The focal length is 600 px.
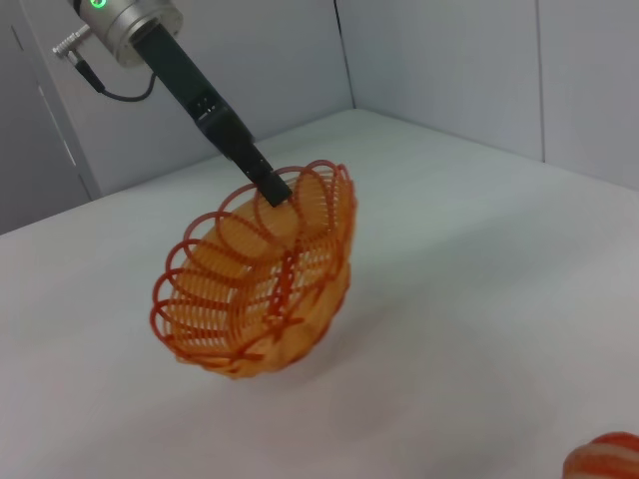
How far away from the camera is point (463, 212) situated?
0.560 m

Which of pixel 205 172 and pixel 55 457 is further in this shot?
pixel 205 172

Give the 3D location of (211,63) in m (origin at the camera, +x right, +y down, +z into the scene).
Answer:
(-0.156, -0.242, 0.826)

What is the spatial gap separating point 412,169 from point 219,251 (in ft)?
1.103

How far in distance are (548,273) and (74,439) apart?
0.347 m

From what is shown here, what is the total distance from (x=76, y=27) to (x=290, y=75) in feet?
0.944

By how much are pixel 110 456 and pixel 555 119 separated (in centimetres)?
47.1

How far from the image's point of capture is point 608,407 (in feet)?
1.075

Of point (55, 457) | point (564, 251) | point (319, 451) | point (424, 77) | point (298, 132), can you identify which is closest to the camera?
point (319, 451)

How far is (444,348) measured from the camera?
398mm

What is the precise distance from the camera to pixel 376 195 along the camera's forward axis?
0.634 m

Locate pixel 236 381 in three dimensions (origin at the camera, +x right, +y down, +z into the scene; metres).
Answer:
(-0.061, 0.096, 0.414)

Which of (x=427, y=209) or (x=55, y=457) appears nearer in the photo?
(x=55, y=457)

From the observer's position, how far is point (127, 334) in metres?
0.499

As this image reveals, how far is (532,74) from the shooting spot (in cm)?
57.7

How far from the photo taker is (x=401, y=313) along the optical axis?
0.442m

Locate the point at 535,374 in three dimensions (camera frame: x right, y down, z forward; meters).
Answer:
(0.124, 0.079, 0.360)

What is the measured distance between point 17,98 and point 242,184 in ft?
1.518

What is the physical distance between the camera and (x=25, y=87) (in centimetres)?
96.0

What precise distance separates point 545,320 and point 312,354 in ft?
0.518

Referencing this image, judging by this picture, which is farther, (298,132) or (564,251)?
(298,132)

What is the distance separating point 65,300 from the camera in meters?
0.578

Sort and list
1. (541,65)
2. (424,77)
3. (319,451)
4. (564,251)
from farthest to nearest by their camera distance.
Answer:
1. (424,77)
2. (541,65)
3. (564,251)
4. (319,451)
